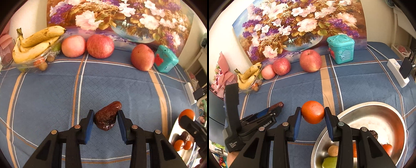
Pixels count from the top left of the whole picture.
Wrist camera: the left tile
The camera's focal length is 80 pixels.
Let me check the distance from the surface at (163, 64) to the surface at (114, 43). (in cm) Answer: 19.1
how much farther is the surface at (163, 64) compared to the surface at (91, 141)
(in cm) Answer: 9.2
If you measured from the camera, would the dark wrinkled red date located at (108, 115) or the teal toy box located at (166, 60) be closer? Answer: dark wrinkled red date
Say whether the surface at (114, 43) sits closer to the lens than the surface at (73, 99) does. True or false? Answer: false
